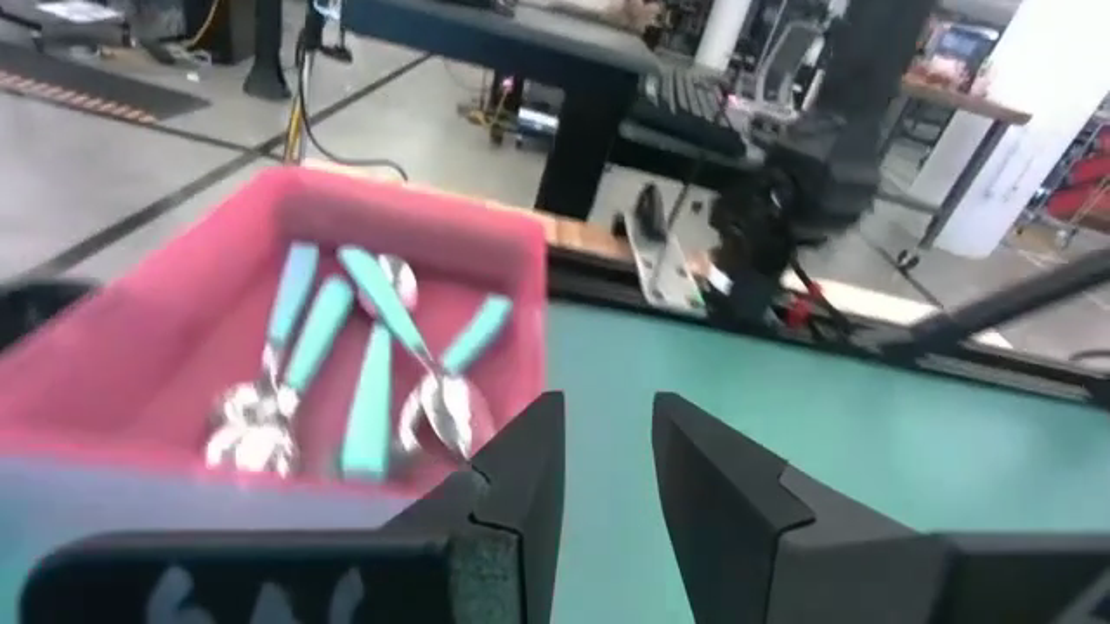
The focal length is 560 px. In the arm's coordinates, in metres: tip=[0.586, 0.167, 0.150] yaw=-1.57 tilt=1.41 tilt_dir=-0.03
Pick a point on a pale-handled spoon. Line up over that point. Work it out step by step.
Pale-handled spoon: at (252, 444)
Where the gripper would land: below the image
Gap right in the image ≈ -0.120 m
Gap up in the image ≈ 0.096 m
Image right, in the arm's axes = (cos(yaw), sin(yaw)) = (cos(-1.57), sin(-1.57)) = (0.001, -1.000)
Image up, in the arm's axes = (-sin(yaw), cos(yaw)) = (1.000, 0.001)
Move = gap right * image right + gap up * image up = -0.120 * (0.001, -1.000) + 0.096 * (1.000, 0.001) = (0.096, 0.120) m
New position = tip + move = (0.586, 0.167) + (0.096, 0.120) = (0.682, 0.287) m
Length of the move = sqrt(0.096^2 + 0.120^2) = 0.154 m
Lined up before moving (within 0.02 m)? 0.154 >= 0.02, so no
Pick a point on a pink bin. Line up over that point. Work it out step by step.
Pink bin: at (113, 380)
Where the gripper would land: below the image
Gap right in the image ≈ -0.178 m
Gap up in the image ≈ 0.102 m
Image right, in the arm's axes = (cos(yaw), sin(yaw)) = (cos(-1.57), sin(-1.57)) = (0.001, -1.000)
Image up, in the arm's axes = (-sin(yaw), cos(yaw)) = (1.000, 0.001)
Move = gap right * image right + gap up * image up = -0.178 * (0.001, -1.000) + 0.102 * (1.000, 0.001) = (0.102, 0.178) m
New position = tip + move = (0.586, 0.167) + (0.102, 0.178) = (0.688, 0.345) m
Length of the move = sqrt(0.102^2 + 0.178^2) = 0.205 m
Lined up before moving (within 0.02 m)? 0.205 >= 0.02, so no
